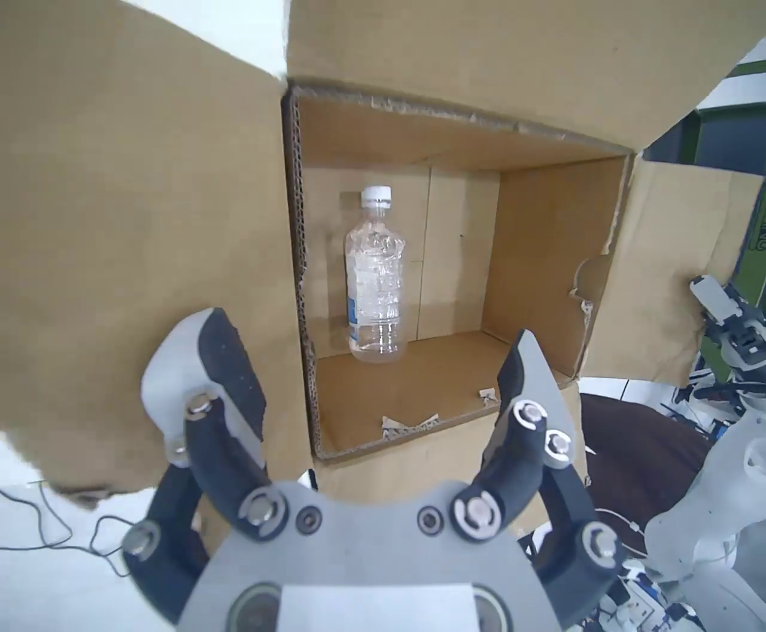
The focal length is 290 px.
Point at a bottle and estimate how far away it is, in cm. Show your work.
Pixel: (373, 246)
Edges: (374, 186), (376, 362)
Span in pixels = √((376 - 374)² + (362 - 186)²) = 176 px
Real span ≈ 18.2 cm
Distance = focal length × real span / span in pixels = 290 × 18.2 / 176 = 30.0 cm
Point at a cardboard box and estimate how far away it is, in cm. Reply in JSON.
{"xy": [142, 150], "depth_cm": 9.9}
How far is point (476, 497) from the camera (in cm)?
6.0
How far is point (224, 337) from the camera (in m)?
0.106
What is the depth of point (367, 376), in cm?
31.7
